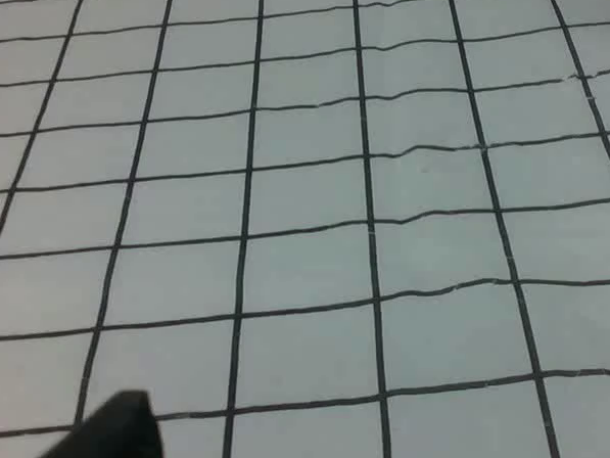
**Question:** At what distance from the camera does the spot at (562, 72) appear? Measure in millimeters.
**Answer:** 392

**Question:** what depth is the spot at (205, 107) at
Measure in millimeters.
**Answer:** 407

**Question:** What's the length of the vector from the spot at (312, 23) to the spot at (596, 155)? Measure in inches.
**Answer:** 6.4

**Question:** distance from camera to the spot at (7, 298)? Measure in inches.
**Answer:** 13.2

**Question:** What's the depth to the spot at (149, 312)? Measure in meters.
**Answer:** 0.321

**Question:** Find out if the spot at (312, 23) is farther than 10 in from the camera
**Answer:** Yes

